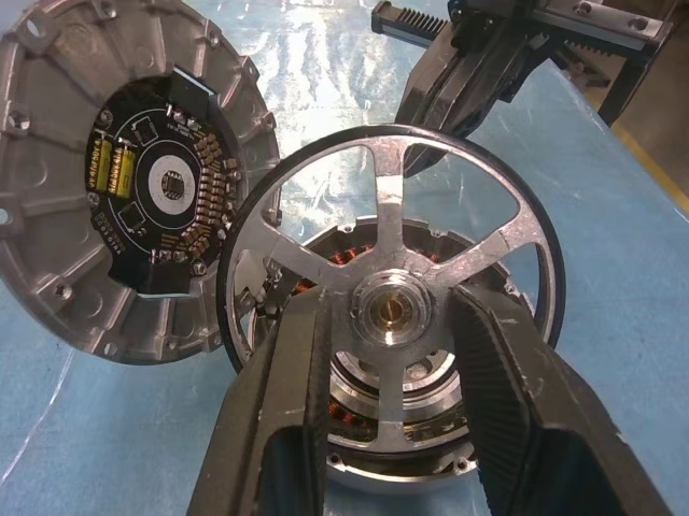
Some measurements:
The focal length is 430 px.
Q1. The spot at pixel 362,130 is how far from the camera? Use a full sentence.
A1. The estimated depth of the spot at pixel 362,130 from the camera is 9.2cm.

Q2. Which one is closer to the lens, the spot at pixel 247,137 or the spot at pixel 40,55, in this image? Use a full sentence.
A2. Looking at the spot at pixel 247,137 and the spot at pixel 40,55, the camera sits closer to the spot at pixel 40,55.

Q3. Next, the distance between the spot at pixel 433,296 and the spot at pixel 634,52. Use a full sentence.
A3. The distance of the spot at pixel 433,296 from the spot at pixel 634,52 is about 12.8cm.

